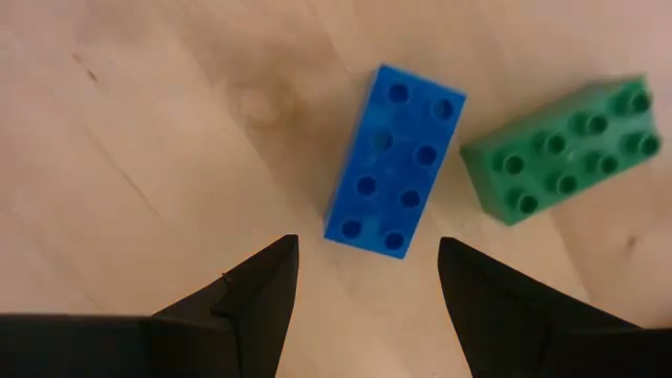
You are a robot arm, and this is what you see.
What tool-frame translation puts the tip on the blue block at column 396, row 160? Answer in a sentence.
=> It's 1.0 centimetres right, 2.5 centimetres up and 2.1 centimetres forward.
What tool-frame translation puts the tip on the green block at column 562, row 148? Answer in a sentence.
=> It's 7.4 centimetres right, 2.7 centimetres up and 2.9 centimetres forward.
